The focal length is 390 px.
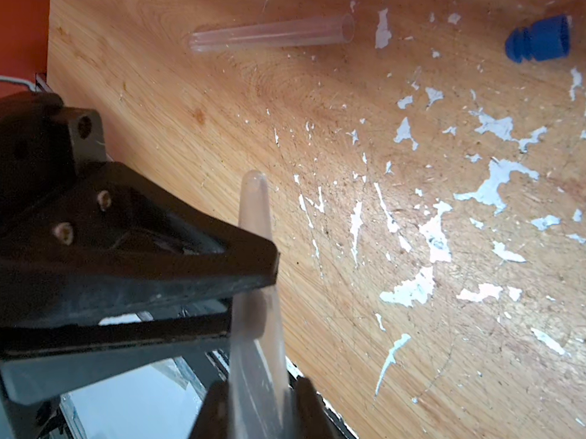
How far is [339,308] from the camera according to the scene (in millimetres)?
277

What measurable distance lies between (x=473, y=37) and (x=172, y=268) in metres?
0.17

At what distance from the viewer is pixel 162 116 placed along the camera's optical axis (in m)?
0.37

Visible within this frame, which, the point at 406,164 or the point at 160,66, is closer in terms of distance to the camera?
the point at 406,164

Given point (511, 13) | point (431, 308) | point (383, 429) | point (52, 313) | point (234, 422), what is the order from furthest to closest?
point (383, 429)
point (431, 308)
point (511, 13)
point (52, 313)
point (234, 422)

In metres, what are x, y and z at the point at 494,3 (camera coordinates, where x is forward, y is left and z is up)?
(0.181, -0.092, 0.094)

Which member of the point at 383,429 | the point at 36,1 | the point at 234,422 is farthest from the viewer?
the point at 36,1

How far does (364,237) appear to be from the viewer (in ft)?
0.83

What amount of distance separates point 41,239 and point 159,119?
280mm

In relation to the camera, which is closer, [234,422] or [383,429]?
[234,422]

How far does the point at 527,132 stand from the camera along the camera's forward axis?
0.19 meters

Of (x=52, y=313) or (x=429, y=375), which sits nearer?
(x=52, y=313)

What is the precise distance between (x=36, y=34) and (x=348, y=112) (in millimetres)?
544

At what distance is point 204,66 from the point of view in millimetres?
315

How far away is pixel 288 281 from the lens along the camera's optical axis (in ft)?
0.99

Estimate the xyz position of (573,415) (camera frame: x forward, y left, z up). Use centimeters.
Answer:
(20.3, -12.8, -8.2)

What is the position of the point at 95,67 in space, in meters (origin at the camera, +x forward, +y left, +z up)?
(0.438, 0.237, 0.169)

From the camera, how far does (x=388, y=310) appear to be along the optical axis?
0.25m

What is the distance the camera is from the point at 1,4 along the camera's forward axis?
0.48 metres

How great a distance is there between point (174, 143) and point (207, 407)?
31.2 cm

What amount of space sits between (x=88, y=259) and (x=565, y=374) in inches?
8.33

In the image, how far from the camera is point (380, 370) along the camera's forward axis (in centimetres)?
26.7

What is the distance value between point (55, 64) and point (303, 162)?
1.466 feet
